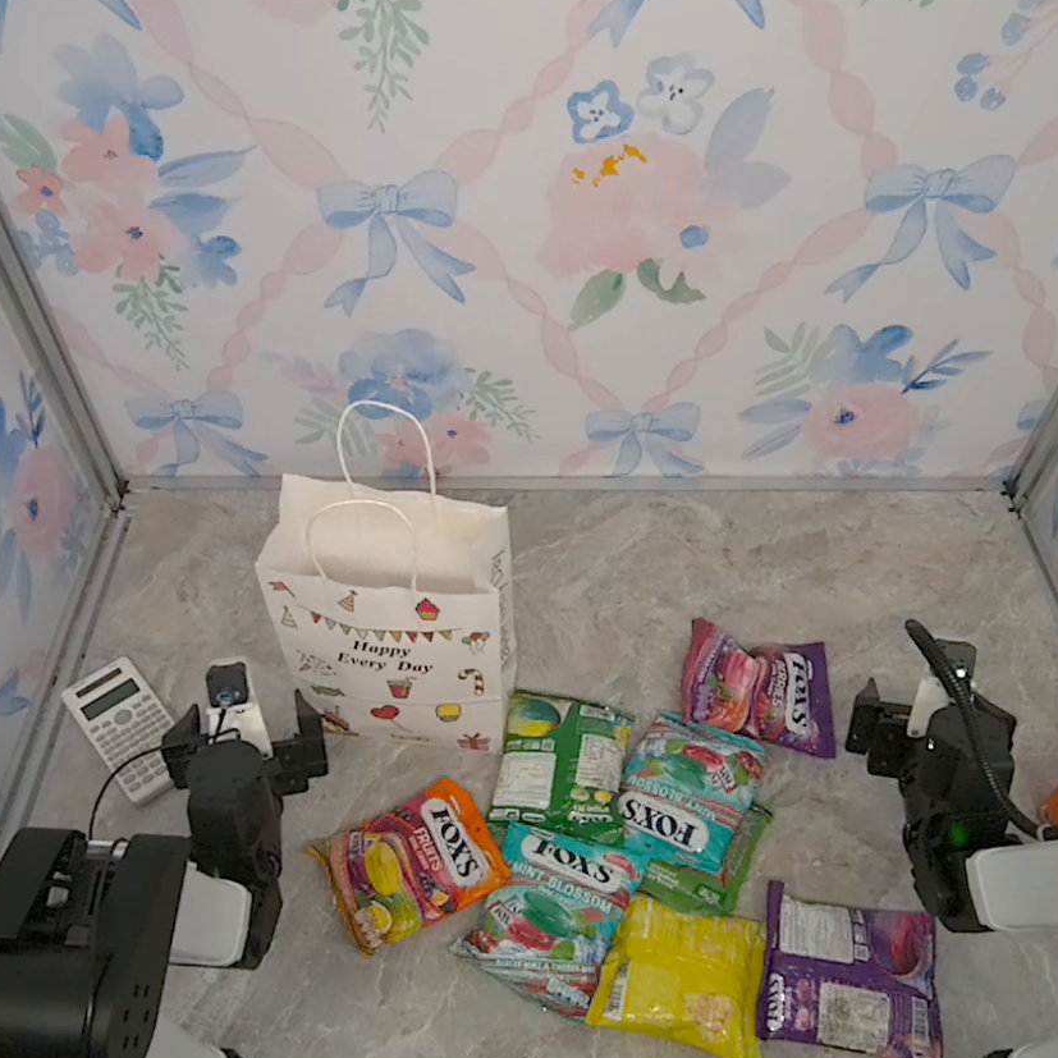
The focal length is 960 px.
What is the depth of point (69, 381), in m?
1.12
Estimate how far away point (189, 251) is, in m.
1.02
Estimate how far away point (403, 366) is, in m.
1.14
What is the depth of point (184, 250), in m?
1.02
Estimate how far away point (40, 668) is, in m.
1.11
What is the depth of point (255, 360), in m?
1.12
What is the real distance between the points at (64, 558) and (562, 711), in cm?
65.1
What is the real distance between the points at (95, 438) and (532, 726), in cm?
66.9
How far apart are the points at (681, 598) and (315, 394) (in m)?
0.51
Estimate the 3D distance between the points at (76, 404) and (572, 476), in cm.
61.8
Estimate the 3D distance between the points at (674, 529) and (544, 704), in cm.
32.4
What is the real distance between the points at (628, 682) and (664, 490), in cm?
30.3
